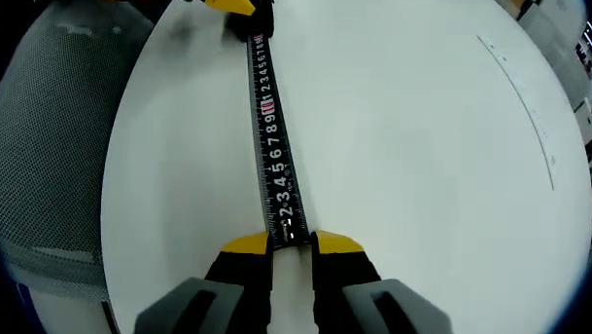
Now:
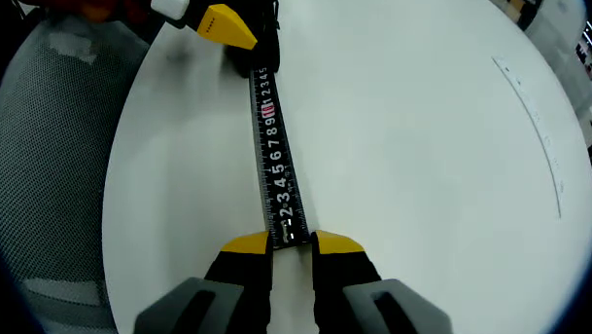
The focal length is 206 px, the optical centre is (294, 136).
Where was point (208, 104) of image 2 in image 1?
[209, 68]
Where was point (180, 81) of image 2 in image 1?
[184, 51]
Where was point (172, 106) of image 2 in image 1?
[176, 71]
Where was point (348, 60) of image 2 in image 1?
[337, 33]
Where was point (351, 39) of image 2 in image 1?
[341, 16]
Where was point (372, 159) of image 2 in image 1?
[355, 111]
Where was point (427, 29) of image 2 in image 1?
[415, 12]
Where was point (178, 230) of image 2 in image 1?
[174, 175]
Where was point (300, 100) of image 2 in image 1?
[292, 63]
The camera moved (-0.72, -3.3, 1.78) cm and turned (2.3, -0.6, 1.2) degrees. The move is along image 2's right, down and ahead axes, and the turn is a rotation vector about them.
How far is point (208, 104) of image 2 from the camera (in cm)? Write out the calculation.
Same point in image 1: (209, 68)
Lens distortion: too large to triangulate
Estimated depth ≈ 18.7 cm
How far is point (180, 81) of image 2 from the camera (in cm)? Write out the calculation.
Same point in image 1: (184, 51)
Lens distortion: too large to triangulate
Estimated depth ≈ 21.0 cm
